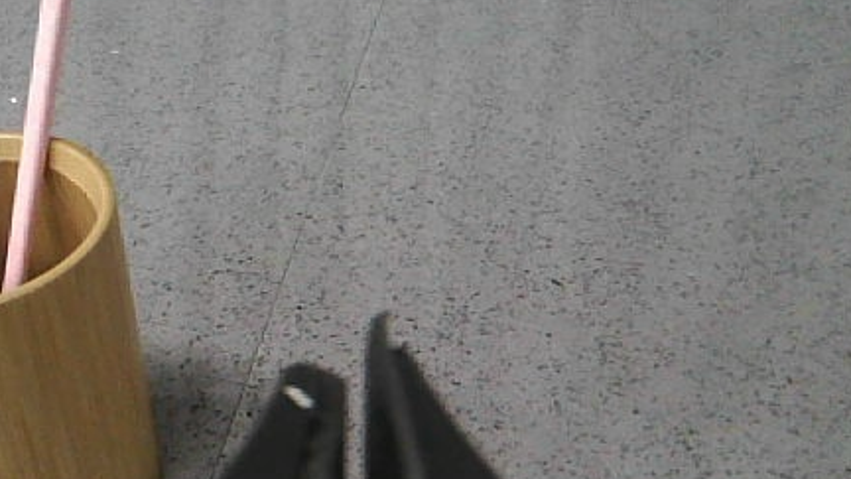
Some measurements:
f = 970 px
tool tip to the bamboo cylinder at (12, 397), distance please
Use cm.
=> 18.2 centimetres
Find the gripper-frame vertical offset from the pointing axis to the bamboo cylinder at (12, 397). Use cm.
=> 8.4 centimetres down
